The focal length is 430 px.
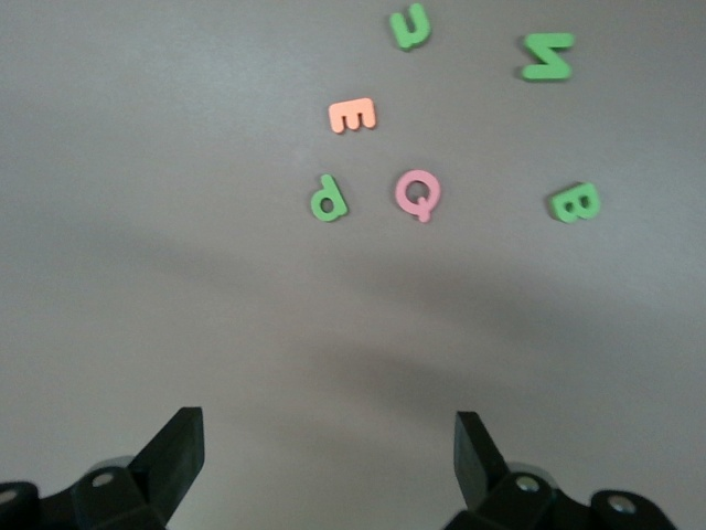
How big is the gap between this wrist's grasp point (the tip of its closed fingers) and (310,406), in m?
0.21

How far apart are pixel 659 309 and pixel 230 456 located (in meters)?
0.38

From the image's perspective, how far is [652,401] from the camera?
35.1 centimetres

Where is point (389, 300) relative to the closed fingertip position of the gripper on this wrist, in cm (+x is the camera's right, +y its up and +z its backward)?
(3.7, 3.7, -17.8)

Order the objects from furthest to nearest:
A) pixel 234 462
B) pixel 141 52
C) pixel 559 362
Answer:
pixel 234 462
pixel 559 362
pixel 141 52

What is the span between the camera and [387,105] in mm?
313

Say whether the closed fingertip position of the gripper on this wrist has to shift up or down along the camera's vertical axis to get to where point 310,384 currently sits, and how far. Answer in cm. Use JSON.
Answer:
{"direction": "down", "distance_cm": 3.4}

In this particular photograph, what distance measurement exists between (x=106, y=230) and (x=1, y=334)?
134mm

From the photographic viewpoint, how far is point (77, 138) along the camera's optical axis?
32.5 centimetres

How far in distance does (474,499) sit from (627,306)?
281 mm

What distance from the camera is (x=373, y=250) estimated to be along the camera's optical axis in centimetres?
33.4

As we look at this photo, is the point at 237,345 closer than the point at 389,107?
No

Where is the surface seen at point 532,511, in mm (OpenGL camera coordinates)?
(39, -54, -94)

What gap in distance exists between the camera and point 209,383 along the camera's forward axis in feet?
1.19

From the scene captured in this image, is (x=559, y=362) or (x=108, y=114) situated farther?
(x=559, y=362)

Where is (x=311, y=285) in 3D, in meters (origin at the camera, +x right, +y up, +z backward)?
(-0.036, -0.013, -0.342)

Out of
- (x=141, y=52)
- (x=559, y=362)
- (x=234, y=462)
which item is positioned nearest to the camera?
(x=141, y=52)

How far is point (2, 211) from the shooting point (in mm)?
338

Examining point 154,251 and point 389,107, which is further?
point 154,251

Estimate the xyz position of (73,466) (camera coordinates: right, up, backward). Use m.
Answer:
(-0.255, -0.177, -0.382)

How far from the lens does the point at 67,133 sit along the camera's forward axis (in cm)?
32.5

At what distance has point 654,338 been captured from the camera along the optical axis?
1.119ft

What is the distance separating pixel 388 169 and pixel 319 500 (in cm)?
29.3

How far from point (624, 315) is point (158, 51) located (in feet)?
1.35

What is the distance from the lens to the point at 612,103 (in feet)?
1.01

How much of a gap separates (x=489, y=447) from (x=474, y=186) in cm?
23.5

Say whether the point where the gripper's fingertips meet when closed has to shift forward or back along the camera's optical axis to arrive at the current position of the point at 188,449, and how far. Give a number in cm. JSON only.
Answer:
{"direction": "back", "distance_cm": 2.7}
